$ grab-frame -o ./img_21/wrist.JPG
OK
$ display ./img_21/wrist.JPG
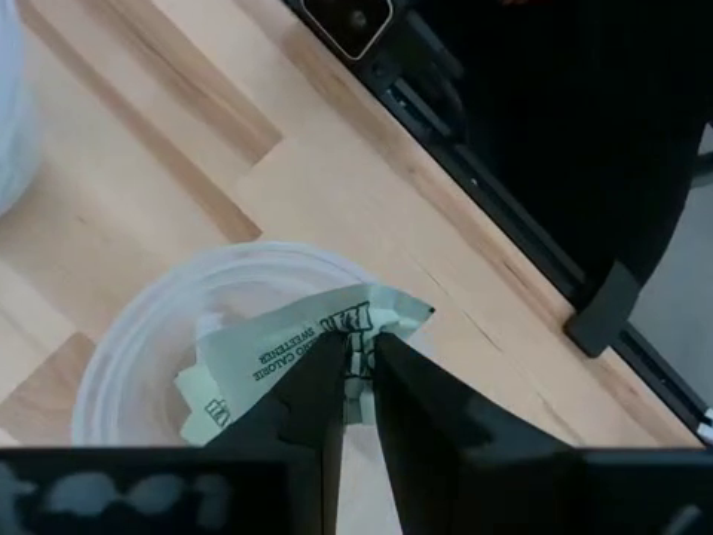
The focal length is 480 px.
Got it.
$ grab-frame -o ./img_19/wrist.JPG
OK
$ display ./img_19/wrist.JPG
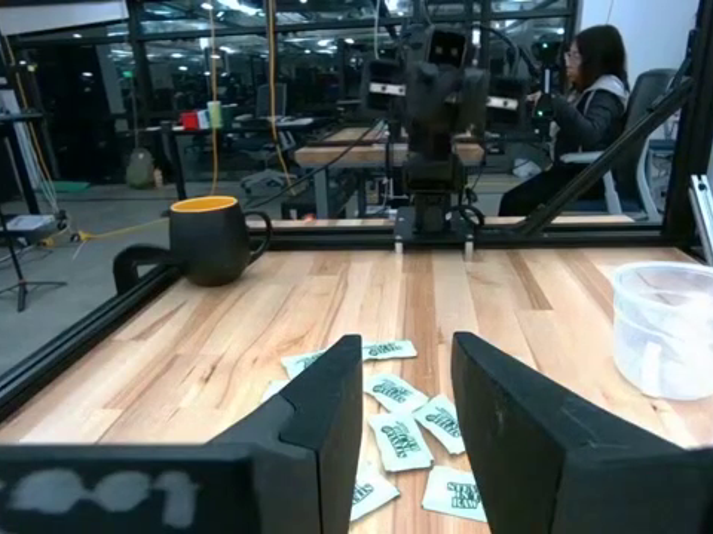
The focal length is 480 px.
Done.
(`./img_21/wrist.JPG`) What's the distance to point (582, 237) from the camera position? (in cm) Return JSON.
{"result_cm": 30.6}
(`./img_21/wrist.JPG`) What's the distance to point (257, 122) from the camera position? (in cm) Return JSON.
{"result_cm": 23.6}
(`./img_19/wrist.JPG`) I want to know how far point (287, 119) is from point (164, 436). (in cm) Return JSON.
{"result_cm": 317.8}
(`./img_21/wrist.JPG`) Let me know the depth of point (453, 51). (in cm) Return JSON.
{"result_cm": 23.6}
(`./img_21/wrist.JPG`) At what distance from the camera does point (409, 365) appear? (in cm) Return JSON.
{"result_cm": 8.7}
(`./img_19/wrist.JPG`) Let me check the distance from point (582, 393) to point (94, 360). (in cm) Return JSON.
{"result_cm": 45.7}
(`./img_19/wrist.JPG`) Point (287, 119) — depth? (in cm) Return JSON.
{"result_cm": 331.5}
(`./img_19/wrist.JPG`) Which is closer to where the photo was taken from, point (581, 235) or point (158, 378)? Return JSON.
{"result": "point (158, 378)"}
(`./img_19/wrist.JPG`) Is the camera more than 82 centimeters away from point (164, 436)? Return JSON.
{"result": false}
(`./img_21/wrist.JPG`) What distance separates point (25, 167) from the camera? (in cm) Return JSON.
{"result_cm": 18.5}
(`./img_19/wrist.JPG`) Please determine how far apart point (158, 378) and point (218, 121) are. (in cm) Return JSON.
{"result_cm": 333.5}
